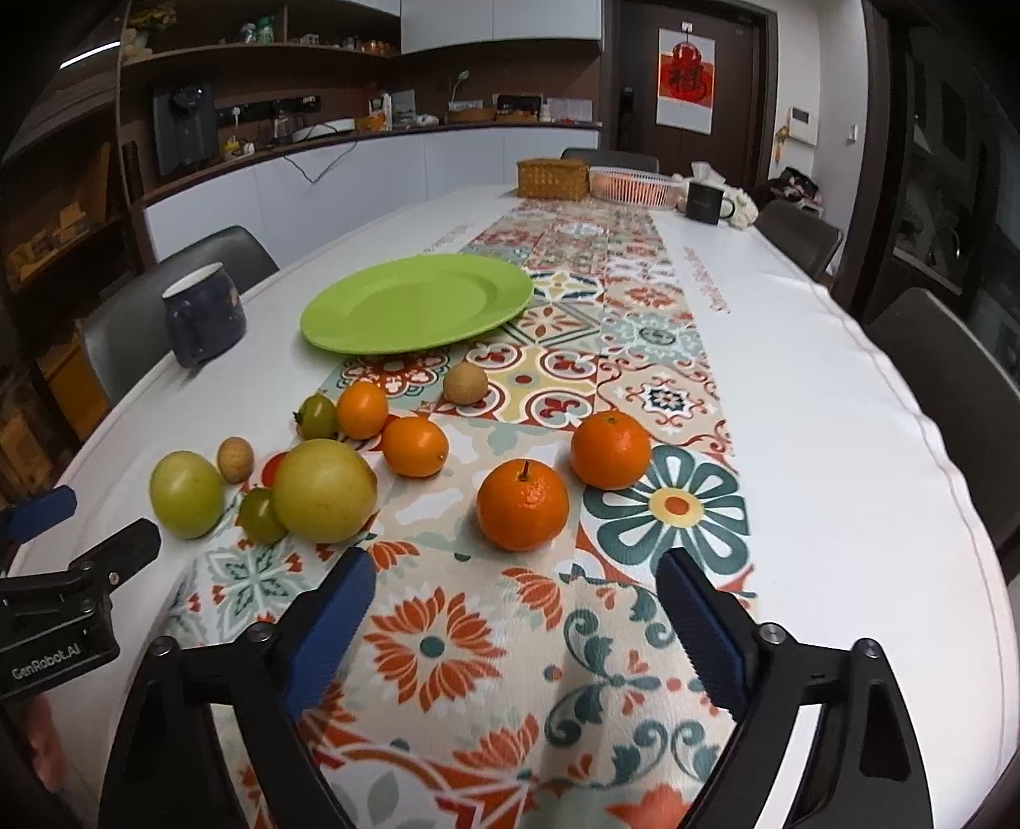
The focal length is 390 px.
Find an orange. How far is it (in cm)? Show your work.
Pixel: (522, 507)
Opposite edges: (476, 505), (568, 505)
Span in pixels = 568 - 476 = 92 px
Physical span ≈ 3.9 cm
Distance from the camera = focal length * physical span / span in pixels = 390 * 3.9 / 92 = 16.5 cm
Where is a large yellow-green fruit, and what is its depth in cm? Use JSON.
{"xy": [324, 484], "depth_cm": 15.2}
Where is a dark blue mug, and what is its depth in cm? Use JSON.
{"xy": [203, 317], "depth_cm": 28.6}
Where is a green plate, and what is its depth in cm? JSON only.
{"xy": [415, 303], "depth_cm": 35.7}
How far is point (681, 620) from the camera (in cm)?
9.2
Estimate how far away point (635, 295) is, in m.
0.384
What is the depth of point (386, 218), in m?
0.727
